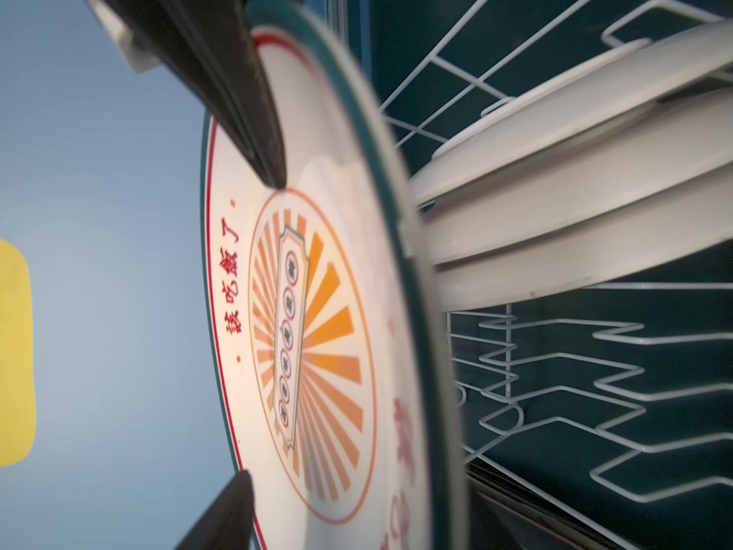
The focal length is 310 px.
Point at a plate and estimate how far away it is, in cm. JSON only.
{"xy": [668, 226], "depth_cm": 8.7}
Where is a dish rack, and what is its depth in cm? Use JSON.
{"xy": [622, 384], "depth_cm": 22.2}
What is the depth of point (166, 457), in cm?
41.7
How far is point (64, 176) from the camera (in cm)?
37.2
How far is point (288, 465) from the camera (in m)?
0.144
